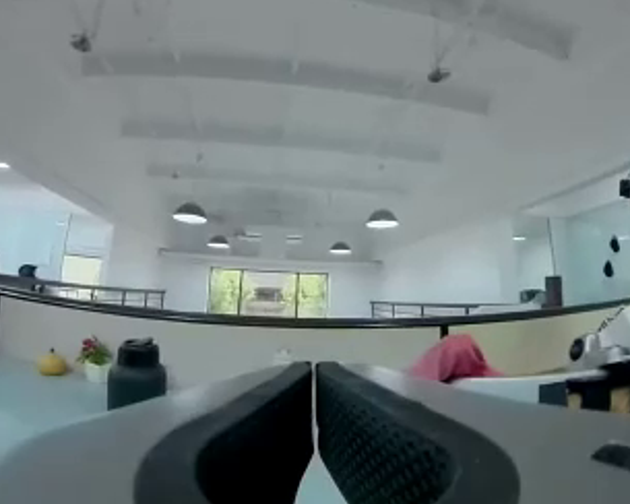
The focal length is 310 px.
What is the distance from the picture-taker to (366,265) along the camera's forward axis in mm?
6582

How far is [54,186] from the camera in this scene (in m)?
3.243

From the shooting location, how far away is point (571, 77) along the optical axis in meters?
2.718

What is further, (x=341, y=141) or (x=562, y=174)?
(x=341, y=141)

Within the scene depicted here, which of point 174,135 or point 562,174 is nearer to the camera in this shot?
point 562,174

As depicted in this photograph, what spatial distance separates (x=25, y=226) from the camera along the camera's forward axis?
13.643 ft

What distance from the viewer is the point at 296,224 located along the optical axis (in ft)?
22.638

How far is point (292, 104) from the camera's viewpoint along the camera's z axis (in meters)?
3.952

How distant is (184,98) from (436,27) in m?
3.248

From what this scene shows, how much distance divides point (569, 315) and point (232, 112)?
4.375 m

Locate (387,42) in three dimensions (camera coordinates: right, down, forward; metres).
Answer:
(0.791, -2.223, 2.845)

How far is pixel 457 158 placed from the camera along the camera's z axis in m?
4.839

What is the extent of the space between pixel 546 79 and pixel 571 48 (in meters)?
0.589

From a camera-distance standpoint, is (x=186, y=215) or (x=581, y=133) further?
(x=186, y=215)

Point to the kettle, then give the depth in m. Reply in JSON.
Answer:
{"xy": [137, 374], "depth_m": 0.610}

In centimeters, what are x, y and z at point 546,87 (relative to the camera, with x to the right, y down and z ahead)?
(293.1, -197.2, 306.3)

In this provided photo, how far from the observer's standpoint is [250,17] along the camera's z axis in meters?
2.575

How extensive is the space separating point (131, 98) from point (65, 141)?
1.098m
